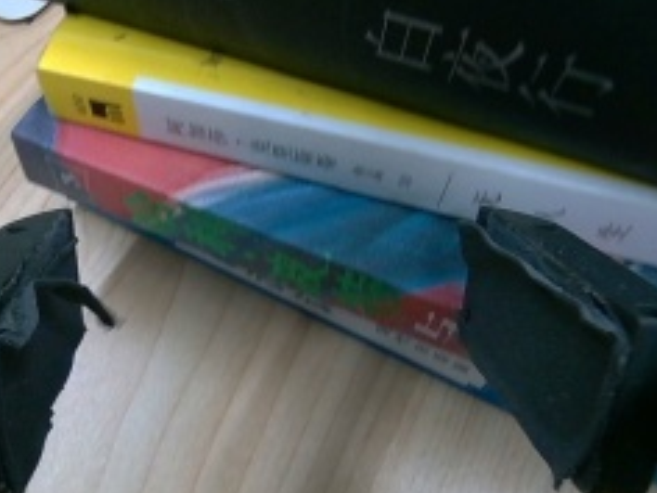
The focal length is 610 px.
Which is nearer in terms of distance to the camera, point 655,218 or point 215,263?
point 655,218

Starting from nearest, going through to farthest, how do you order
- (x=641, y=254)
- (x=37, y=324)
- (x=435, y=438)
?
(x=37, y=324)
(x=641, y=254)
(x=435, y=438)

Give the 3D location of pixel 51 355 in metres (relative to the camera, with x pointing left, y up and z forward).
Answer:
(0.042, -0.017, 0.087)

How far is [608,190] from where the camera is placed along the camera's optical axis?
106 mm

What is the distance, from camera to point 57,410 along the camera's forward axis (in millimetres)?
137

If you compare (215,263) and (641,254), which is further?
(215,263)

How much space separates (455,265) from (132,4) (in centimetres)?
7.6

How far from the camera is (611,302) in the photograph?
2.89 inches

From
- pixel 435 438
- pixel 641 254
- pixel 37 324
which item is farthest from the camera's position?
pixel 435 438

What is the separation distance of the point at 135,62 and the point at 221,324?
0.069 m

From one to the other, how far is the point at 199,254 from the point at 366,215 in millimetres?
54

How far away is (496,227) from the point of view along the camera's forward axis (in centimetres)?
9.8

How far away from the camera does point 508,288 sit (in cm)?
8.9

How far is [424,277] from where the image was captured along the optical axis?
112 mm

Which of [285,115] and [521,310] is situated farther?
[285,115]

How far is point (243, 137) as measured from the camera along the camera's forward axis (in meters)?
0.114

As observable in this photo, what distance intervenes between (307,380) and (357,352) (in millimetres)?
15

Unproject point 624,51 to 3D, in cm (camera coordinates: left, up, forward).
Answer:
(-3.8, 2.5, 8.6)

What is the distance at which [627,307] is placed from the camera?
7.2cm

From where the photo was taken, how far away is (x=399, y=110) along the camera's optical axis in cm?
11.0

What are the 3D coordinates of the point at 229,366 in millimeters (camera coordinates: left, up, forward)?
(25, -30, 147)

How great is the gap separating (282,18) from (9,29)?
0.156 m
